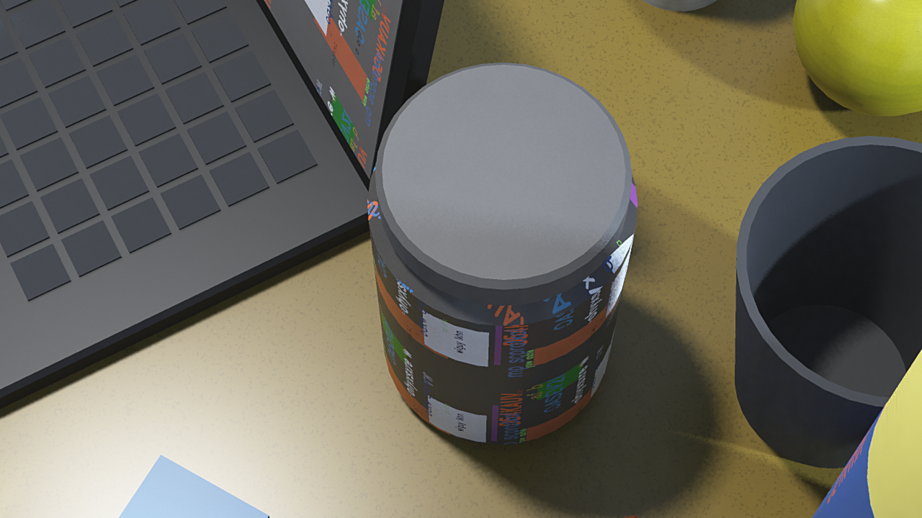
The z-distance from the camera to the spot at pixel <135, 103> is 61.3 centimeters.
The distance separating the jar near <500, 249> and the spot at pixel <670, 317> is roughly 14.7 centimeters.
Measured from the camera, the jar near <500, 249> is 46.0 centimeters away.
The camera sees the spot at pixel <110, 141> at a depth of 60.6 centimeters.
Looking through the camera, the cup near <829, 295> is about 58.3 centimeters away.
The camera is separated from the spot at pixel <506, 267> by 45.7 centimeters.
